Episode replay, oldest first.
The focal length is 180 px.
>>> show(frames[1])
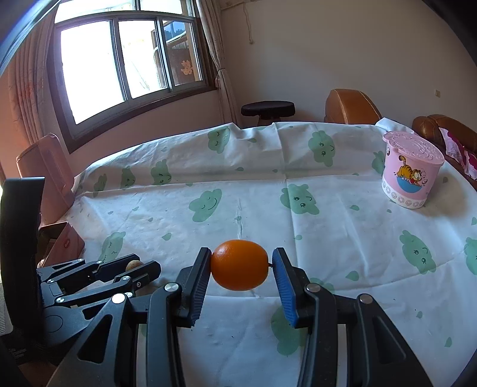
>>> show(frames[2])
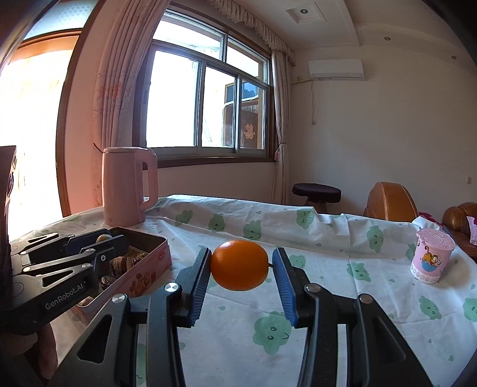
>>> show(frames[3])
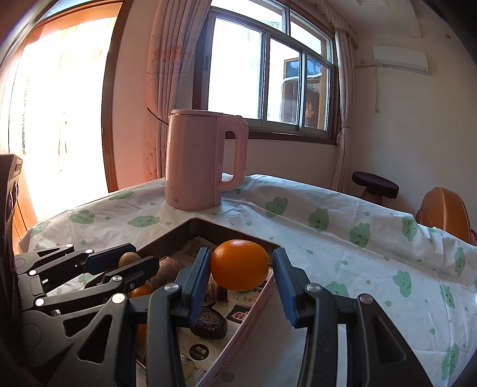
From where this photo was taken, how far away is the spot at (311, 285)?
Approximately 7.6cm
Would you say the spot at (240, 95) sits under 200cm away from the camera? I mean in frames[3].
Yep
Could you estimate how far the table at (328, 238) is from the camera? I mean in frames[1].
Approximately 17.3cm
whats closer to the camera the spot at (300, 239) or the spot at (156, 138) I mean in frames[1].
The spot at (300, 239)
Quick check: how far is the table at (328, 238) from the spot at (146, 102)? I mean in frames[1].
Approximately 167.1cm
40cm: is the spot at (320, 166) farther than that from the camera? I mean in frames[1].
Nope
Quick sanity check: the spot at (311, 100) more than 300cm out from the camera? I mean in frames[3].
Nope
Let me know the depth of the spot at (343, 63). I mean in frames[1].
Approximately 140.7cm
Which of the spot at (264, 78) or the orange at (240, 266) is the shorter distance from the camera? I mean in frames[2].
The orange at (240, 266)
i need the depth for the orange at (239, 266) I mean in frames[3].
Approximately 10.6cm
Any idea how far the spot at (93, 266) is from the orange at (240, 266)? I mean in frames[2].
Approximately 10.8cm
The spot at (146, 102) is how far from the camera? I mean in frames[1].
Approximately 124.0cm
